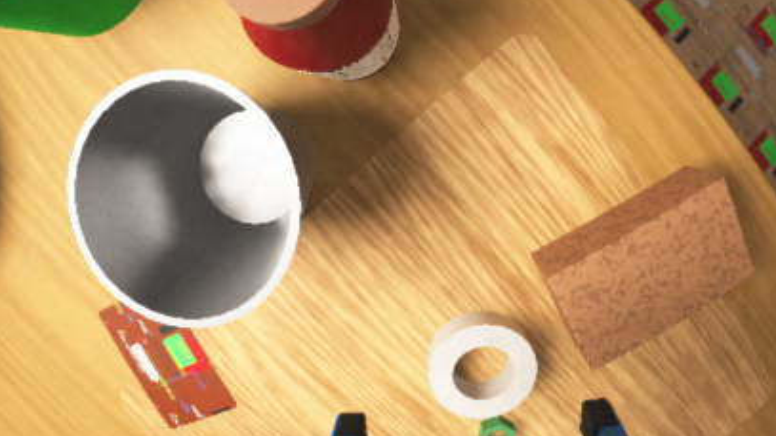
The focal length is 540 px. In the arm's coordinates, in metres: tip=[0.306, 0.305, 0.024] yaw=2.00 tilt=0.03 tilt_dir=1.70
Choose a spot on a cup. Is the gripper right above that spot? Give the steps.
Cup: pixel (189, 197)
Going straight down, the gripper lands at: (454, 311)
Gap right in the picture ≈ -0.126 m
Gap up in the picture ≈ 0.070 m
Picture right, in the arm's axes = (cos(yaw), sin(yaw)) = (cos(2.00), sin(2.00)) = (-0.416, 0.909)
Picture up, in the arm's axes = (-sin(yaw), cos(yaw)) = (-0.909, -0.416)
Move = gap right × picture right + gap up × picture up = -0.126 × (-0.416, 0.909) + 0.070 × (-0.909, -0.416) = (-0.011, -0.144) m
Target = tip + move = (0.306, 0.305) + (-0.011, -0.144) = (0.295, 0.161) m
Length of the move = √((-0.011)² + (-0.144)²) = 0.144 m
Lined up (within 0.02 m)? 0.144 ≥ 0.02, so no
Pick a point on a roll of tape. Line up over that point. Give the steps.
Roll of tape: pixel (487, 391)
Going straight down, the gripper lands at: (454, 311)
Gap right in the picture ≈ 0.015 m
Gap up in the picture ≈ -0.044 m
Picture right, in the arm's axes = (cos(yaw), sin(yaw)) = (cos(2.00), sin(2.00)) = (-0.416, 0.909)
Picture up, in the arm's axes = (-sin(yaw), cos(yaw)) = (-0.909, -0.416)
Move = gap right × picture right + gap up × picture up = 0.015 × (-0.416, 0.909) + (-0.044) × (-0.909, -0.416) = (0.034, 0.032) m
Target = tip + move = (0.306, 0.305) + (0.034, 0.032) = (0.340, 0.337) m
Length of the move = √(0.034² + 0.032²) = 0.047 m
Already lined up (within 0.02 m)? 0.047 ≥ 0.02, so no
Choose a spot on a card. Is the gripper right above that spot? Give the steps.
Card: pixel (168, 366)
Going straight down, the gripper lands at: (454, 311)
Gap right in the picture ≈ -0.166 m
Gap up in the picture ≈ -0.032 m
Picture right, in the arm's axes = (cos(yaw), sin(yaw)) = (cos(2.00), sin(2.00)) = (-0.416, 0.909)
Picture up, in the arm's axes = (-sin(yaw), cos(yaw)) = (-0.909, -0.416)
Move = gap right × picture right + gap up × picture up = -0.166 × (-0.416, 0.909) + (-0.032) × (-0.909, -0.416) = (0.098, -0.138) m
Target = tip + move = (0.306, 0.305) + (0.098, -0.138) = (0.404, 0.167) m
Length of the move = √(0.098² + (-0.138)²) = 0.169 m
Lined up (within 0.02 m)? 0.169 ≥ 0.02, so no
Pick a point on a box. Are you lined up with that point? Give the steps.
Box: pixel (645, 263)
Going straight down, the gripper lands at: (454, 311)
Gap right in the picture ≈ 0.085 m
Gap up in the picture ≈ 0.032 m
Picture right, in the arm's axes = (cos(yaw), sin(yaw)) = (cos(2.00), sin(2.00)) = (-0.416, 0.909)
Picture up, in the arm's axes = (-sin(yaw), cos(yaw)) = (-0.909, -0.416)
Move = gap right × picture right + gap up × picture up = 0.085 × (-0.416, 0.909) + 0.032 × (-0.909, -0.416) = (-0.064, 0.064) m
Target = tip + move = (0.306, 0.305) + (-0.064, 0.064) = (0.242, 0.369) m
Length of the move = √((-0.064)² + 0.064²) = 0.091 m
Lined up (within 0.02 m)? 0.091 ≥ 0.02, so no
